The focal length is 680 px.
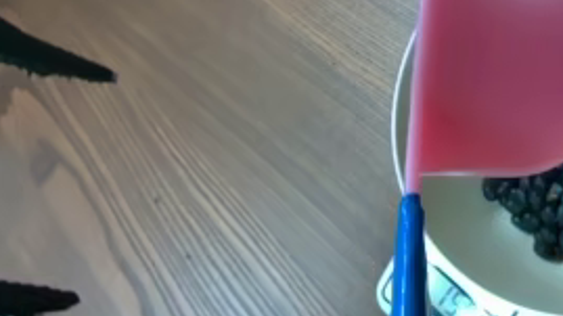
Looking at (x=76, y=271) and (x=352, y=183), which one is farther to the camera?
(x=76, y=271)

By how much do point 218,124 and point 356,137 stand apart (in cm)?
13.6

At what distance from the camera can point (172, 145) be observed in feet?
1.885

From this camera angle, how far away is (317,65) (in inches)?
18.88

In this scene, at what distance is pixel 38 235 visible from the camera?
0.690 m

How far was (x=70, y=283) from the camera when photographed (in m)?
0.642

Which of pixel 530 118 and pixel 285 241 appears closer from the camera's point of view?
pixel 530 118

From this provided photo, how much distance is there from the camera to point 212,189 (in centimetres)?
53.2

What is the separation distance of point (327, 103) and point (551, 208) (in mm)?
210

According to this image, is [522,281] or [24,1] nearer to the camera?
[522,281]

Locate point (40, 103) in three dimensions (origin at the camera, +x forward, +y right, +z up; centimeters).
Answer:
(72.9, -23.1, 5.4)

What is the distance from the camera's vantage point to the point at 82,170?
2.153 ft

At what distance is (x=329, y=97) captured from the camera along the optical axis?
467 millimetres

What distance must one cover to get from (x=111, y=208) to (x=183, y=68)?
0.137 meters

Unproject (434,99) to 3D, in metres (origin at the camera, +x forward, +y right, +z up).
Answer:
(0.104, 0.024, 0.009)

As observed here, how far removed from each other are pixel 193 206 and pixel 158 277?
0.214 ft

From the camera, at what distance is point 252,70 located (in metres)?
0.525

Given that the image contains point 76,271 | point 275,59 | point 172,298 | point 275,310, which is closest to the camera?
point 275,310

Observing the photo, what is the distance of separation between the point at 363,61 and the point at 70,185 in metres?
0.337

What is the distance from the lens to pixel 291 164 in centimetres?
48.0

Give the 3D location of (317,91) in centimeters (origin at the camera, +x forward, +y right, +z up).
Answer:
(47.6, 2.7, 4.6)

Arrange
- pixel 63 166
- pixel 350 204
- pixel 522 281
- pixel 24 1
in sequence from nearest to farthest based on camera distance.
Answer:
pixel 522 281, pixel 350 204, pixel 63 166, pixel 24 1

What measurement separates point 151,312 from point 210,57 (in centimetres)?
20.6
